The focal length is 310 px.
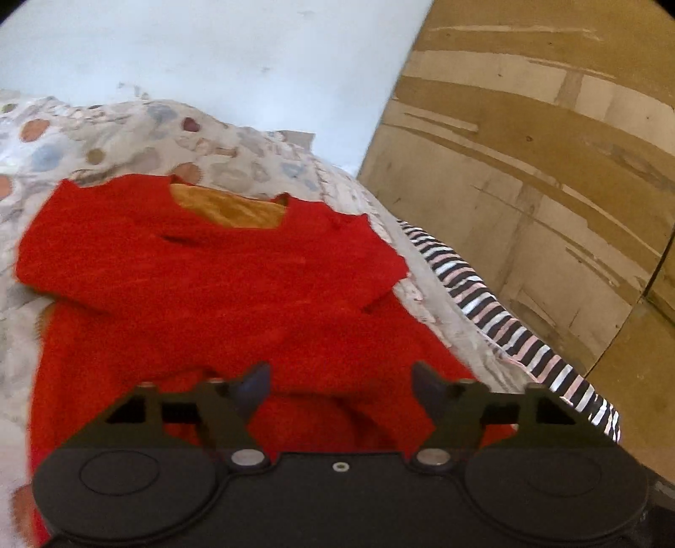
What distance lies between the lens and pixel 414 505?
4.6 centimetres

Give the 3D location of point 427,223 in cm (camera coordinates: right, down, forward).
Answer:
(31.2, -24.6, 110.0)

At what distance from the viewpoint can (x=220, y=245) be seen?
1.011 feet

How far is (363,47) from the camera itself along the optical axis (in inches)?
45.01

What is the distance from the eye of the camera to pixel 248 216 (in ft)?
1.287

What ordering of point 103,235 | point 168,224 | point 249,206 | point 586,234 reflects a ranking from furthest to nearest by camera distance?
point 586,234 → point 249,206 → point 168,224 → point 103,235

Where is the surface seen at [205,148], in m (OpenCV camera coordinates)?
(-0.232, -0.243, 0.462)

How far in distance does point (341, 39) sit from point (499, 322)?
1.347m

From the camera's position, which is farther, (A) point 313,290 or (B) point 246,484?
(A) point 313,290

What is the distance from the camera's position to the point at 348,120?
1.350m

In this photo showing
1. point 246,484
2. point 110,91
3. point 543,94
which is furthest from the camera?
point 110,91

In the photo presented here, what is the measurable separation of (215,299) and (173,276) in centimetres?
4.3

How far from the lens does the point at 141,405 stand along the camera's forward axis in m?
0.079

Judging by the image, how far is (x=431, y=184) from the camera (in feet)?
3.577

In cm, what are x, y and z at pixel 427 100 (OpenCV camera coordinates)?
(35.6, -79.8, 111.0)

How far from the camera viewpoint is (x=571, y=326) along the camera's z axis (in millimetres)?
629

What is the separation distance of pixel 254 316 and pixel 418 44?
5.208ft

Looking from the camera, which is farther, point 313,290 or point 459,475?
point 313,290

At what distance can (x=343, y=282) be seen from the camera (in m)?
0.337

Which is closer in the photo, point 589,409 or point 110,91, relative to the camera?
point 589,409

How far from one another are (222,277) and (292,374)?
0.116 meters

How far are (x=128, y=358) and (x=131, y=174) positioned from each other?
29.7 centimetres

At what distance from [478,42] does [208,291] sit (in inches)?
51.76
